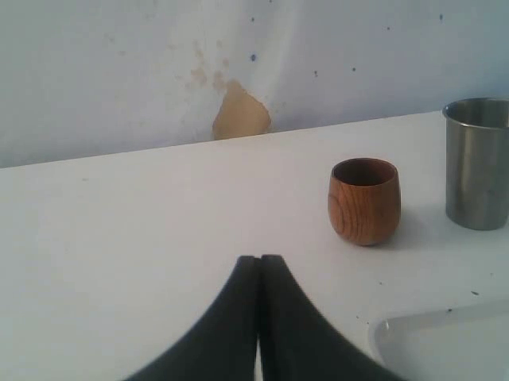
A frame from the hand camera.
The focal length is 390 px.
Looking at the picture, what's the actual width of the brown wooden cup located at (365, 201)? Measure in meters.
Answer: 0.071
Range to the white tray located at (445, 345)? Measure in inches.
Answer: 11.8
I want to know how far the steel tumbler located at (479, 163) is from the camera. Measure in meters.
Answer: 0.375
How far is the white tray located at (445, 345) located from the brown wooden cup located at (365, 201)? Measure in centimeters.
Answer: 13.6
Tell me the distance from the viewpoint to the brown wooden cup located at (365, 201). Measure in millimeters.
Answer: 379
